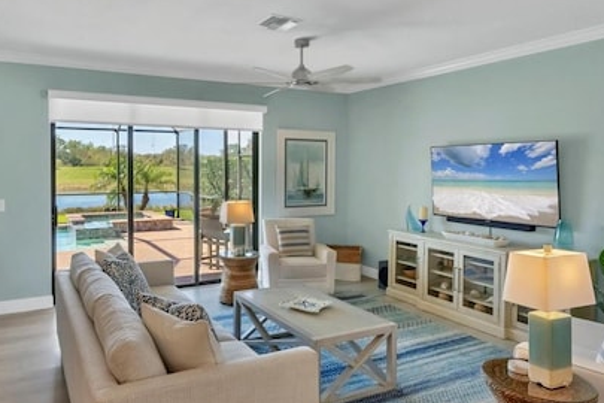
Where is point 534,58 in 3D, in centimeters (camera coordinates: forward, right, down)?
(439, 211, -132)

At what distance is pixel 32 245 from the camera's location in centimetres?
455

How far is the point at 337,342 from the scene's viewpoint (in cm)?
299

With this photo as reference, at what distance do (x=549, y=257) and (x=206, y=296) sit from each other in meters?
3.84

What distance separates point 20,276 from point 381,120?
4545 mm

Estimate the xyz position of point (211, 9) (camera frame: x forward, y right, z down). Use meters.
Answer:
(3.17, -0.65, -1.37)

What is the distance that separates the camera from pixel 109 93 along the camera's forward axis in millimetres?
4798

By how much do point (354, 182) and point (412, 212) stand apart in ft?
3.79

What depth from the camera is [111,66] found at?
4748 mm

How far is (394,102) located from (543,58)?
1827mm

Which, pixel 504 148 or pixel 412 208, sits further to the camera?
pixel 412 208

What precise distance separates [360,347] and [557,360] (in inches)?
67.1

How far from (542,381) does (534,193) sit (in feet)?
8.10

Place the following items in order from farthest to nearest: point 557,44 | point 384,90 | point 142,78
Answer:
point 384,90
point 142,78
point 557,44

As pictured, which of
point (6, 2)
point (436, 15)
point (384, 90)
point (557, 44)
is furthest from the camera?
point (384, 90)

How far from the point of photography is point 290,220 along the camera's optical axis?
5746mm

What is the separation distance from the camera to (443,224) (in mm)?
5290

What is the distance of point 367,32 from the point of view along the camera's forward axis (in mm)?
3816

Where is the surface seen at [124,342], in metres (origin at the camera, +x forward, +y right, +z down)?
(1.90, -0.74, 0.58)

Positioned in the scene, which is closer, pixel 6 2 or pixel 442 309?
pixel 6 2

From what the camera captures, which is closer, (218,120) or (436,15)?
(436,15)

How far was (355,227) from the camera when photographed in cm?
655

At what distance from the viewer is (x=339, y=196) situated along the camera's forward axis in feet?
21.6
